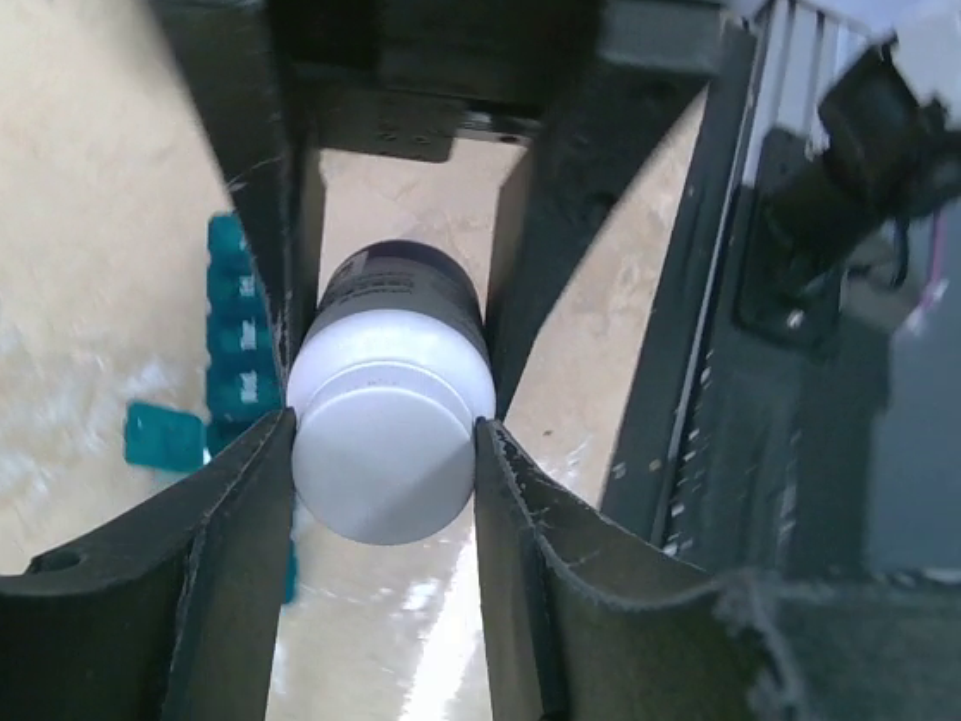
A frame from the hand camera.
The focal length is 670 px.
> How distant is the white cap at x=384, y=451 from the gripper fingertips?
0.012 m.
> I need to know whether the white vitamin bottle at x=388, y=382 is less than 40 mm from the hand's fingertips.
Yes.
